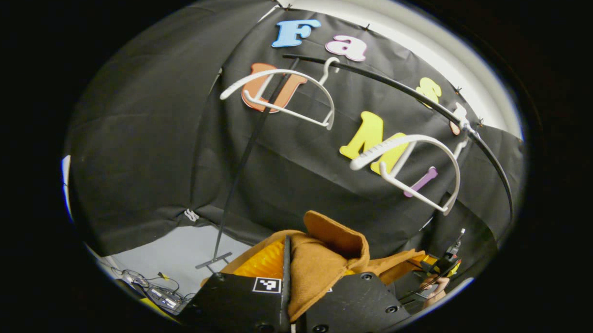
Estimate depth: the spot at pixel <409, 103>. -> About 60.4 centimetres.
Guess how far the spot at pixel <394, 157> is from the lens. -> About 69.4 centimetres.
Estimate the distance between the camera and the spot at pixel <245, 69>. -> About 65.1 centimetres.
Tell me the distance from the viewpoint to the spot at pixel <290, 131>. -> About 74.1 centimetres.
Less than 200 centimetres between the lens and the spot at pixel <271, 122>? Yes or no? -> Yes.
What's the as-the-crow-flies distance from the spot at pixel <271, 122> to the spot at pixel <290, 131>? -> About 10.8 centimetres.
